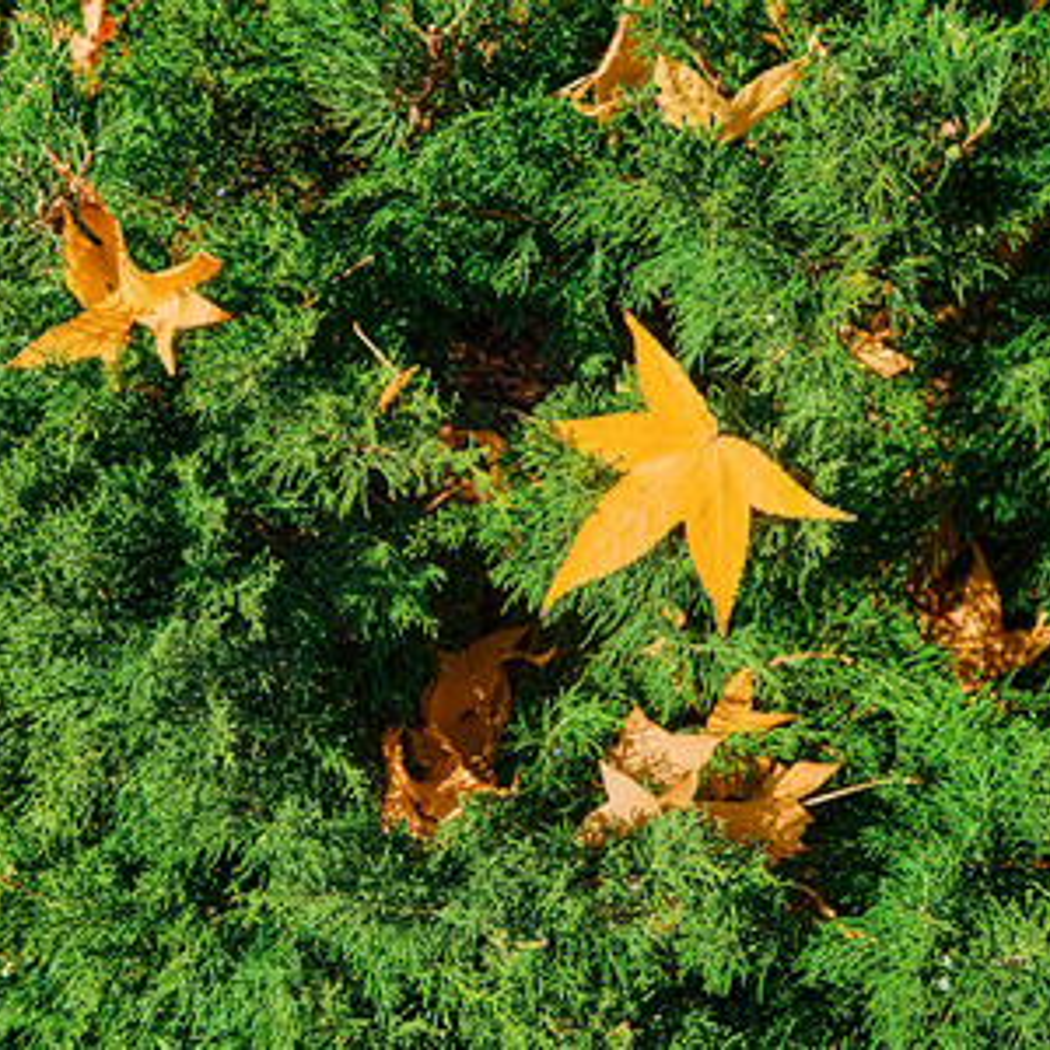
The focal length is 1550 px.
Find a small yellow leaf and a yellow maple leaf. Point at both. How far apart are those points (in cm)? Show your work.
Small yellow leaf: pixel (117, 292), depth ≈ 65.0 cm
Yellow maple leaf: pixel (677, 484), depth ≈ 61.1 cm
Gap in the image plane ≈ 24.1 cm
Depth gap = 65.0 - 61.1 = 3.9 cm
Total distance = sqrt(gap in the image plane^2 + depth gap^2) = sqrt(24.1^2 + 3.9^2) = 24.4 cm
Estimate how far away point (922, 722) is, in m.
0.722
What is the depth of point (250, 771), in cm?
66.3
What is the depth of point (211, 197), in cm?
69.8
